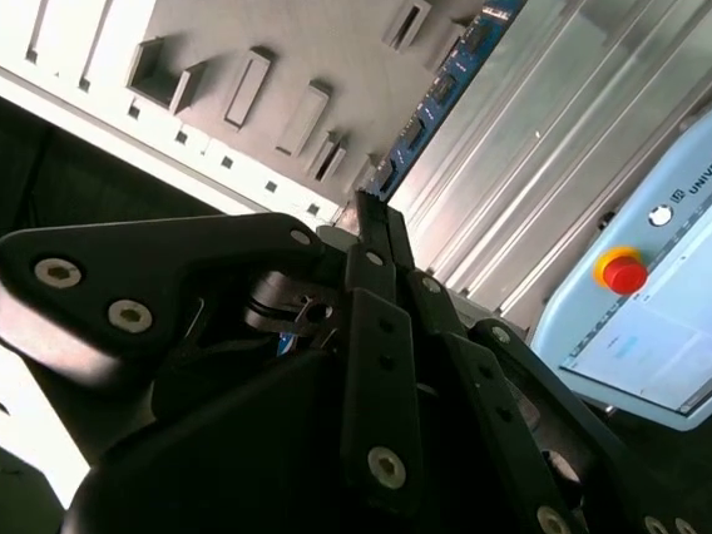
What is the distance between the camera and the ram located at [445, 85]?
The depth is 171 millimeters.
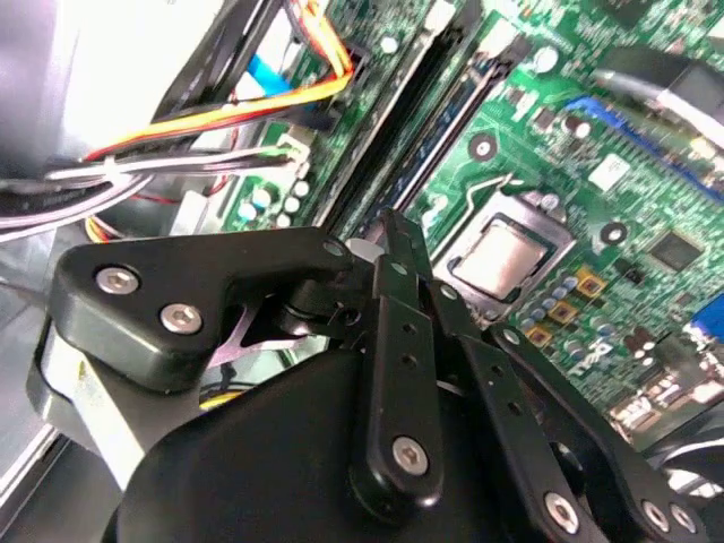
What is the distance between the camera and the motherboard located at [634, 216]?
The depth is 198 millimeters.
